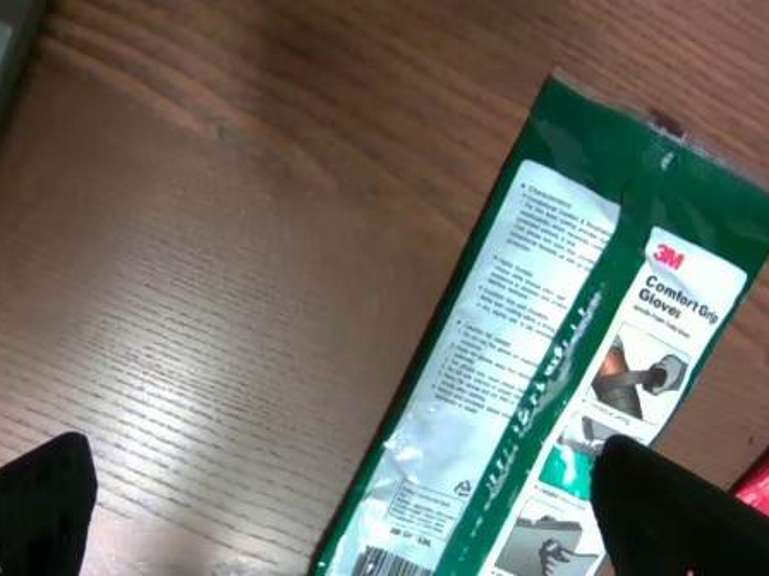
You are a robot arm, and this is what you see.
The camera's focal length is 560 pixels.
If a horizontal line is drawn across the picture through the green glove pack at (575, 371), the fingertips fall below it.
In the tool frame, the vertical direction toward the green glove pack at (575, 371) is down.
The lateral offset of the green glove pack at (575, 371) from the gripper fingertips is 11.0 centimeters to the right.
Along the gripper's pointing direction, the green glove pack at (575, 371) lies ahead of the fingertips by 14.0 centimeters.
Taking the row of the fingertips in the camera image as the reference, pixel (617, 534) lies below it.
